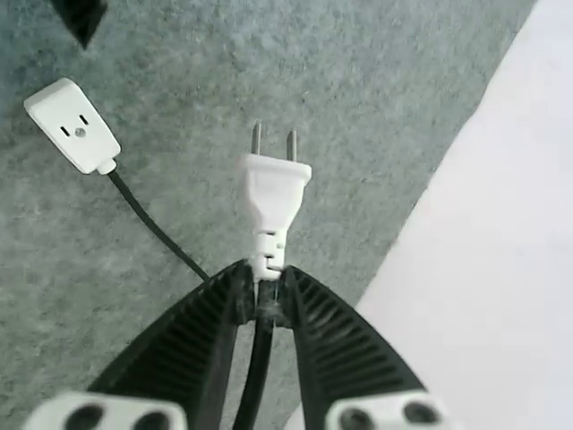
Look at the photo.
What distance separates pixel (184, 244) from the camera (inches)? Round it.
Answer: 13 in
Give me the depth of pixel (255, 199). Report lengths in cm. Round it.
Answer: 12 cm
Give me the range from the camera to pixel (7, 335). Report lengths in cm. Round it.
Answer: 27 cm
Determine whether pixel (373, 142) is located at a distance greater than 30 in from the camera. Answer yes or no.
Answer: no
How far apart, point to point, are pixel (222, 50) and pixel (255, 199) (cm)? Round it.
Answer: 20 cm
